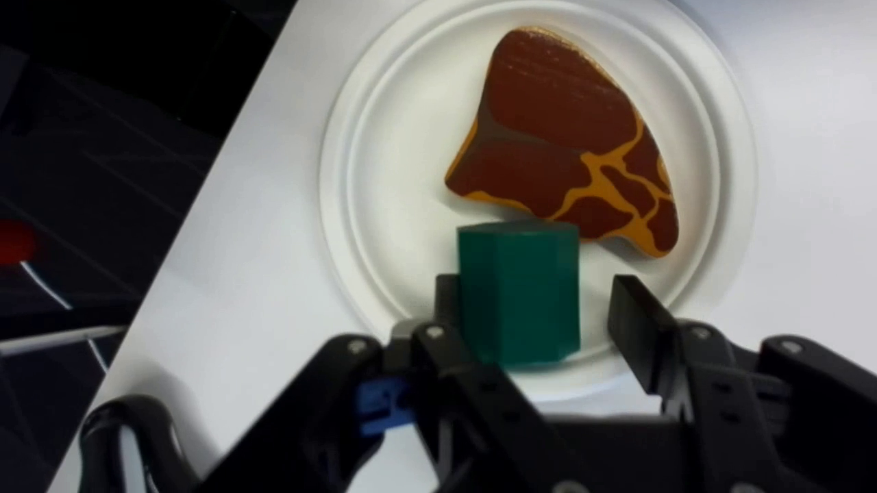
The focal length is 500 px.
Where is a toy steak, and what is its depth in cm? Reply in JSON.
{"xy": [562, 137], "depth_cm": 17.9}
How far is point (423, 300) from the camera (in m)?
0.190
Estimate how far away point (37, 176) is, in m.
1.010
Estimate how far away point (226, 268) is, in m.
0.200
